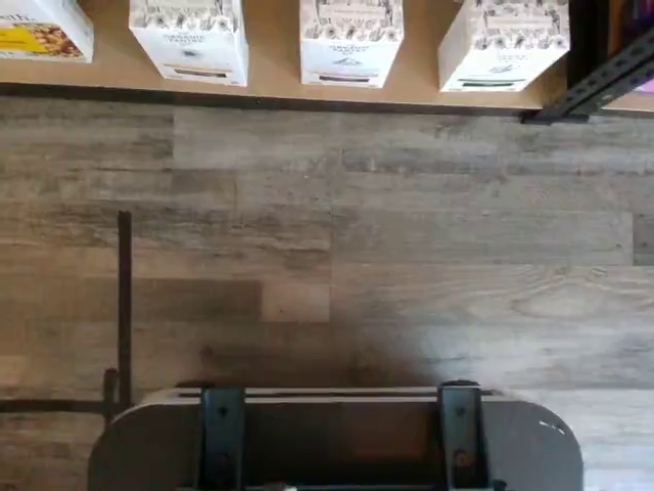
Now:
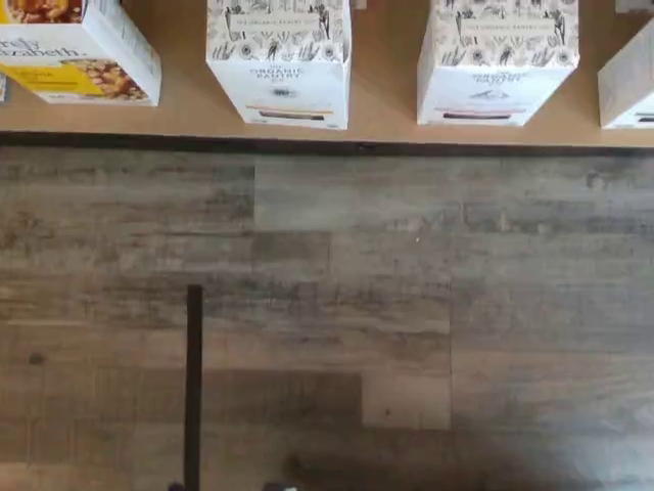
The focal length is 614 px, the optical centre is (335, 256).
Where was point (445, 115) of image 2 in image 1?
[320, 77]
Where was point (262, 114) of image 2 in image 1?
[176, 71]
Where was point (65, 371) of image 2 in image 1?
[17, 281]
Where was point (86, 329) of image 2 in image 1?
[33, 247]
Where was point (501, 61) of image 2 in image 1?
[347, 37]
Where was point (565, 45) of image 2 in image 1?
[393, 26]
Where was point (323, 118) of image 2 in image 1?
[226, 75]
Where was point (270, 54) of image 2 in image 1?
[178, 24]
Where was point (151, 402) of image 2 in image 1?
[90, 305]
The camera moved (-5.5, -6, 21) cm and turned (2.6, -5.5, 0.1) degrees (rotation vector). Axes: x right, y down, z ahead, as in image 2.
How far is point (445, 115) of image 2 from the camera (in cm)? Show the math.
In image 1: (320, 77)
Lens distortion: small
With the camera's turn undone = (320, 77) rotated by (-2.6, 5.5, -0.1) degrees = (379, 106)
Shift in x = 379 - 445 = -66 px
Pixels from centre = 379 - 335 = 44 px
Depth = (focal length * move right - pixels from centre * move ahead) / shift = (614 * (-5.5) - 44 * 21) / (-66) = (-3377 - 924) / (-66) = -4301 / (-66) = 65.2 cm
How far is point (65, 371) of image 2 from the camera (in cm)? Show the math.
In image 1: (17, 281)
Lens distortion: small
With the camera's turn undone = (17, 281) rotated by (-2.6, 5.5, -0.1) degrees = (88, 308)
Shift in y = 308 - 371 = -63 px
Pixels from centre = 308 - 256 = 52 px
Depth = (focal length * move down - pixels from centre * move ahead) / shift = (614 * (-6) - 52 * 21) / (-63) = (-3684 - 1092) / (-63) = -4776 / (-63) = 75.8 cm
